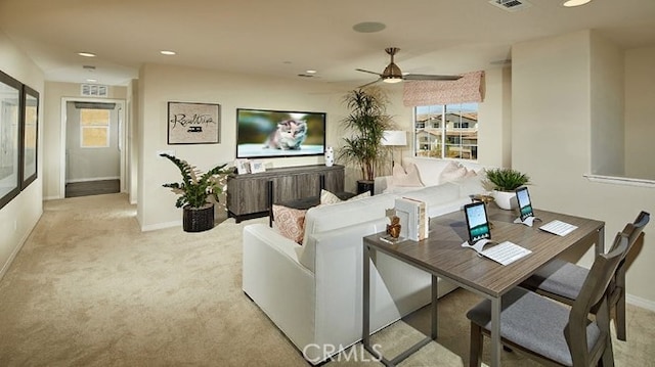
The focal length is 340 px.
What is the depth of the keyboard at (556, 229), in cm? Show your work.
Edges: (539, 228), (578, 227)
Actual size ≈ 25.5 cm
Size in pixels = √((578 - 539)² + (228 - 227)²) = 39 px
Distance from the camera = focal length × actual size / size in pixels = 340 × 25.5 / 39 = 222.3 cm
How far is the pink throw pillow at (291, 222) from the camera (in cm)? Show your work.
Edges: (297, 209), (297, 243)
Actual size ≈ 25.0 cm
Size in pixels = 243 - 209 = 34 px
Distance from the camera = focal length × actual size / size in pixels = 340 × 25.0 / 34 = 250.0 cm
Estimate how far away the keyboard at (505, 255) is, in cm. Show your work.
Edges: (479, 253), (531, 251)
Actual size ≈ 27.5 cm
Size in pixels = √((531 - 479)² + (253 - 251)²) = 52 px
Distance from the camera = focal length × actual size / size in pixels = 340 × 27.5 / 52 = 179.8 cm
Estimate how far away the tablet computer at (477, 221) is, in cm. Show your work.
Edges: (475, 202), (479, 241)
Actual size ≈ 22.7 cm
Size in pixels = √((479 - 475)² + (241 - 202)²) = 39 px
Distance from the camera = focal length × actual size / size in pixels = 340 × 22.7 / 39 = 197.9 cm
